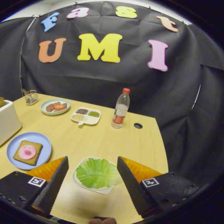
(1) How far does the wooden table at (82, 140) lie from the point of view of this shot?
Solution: 15.8 inches
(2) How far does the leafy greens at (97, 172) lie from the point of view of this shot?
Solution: 9.9 inches
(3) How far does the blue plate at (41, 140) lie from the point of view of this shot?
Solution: 12.5 inches
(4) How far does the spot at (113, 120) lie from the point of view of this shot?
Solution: 19.8 inches
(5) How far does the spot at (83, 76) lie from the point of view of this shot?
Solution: 29.4 inches
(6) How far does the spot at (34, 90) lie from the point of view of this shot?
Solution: 23.3 inches
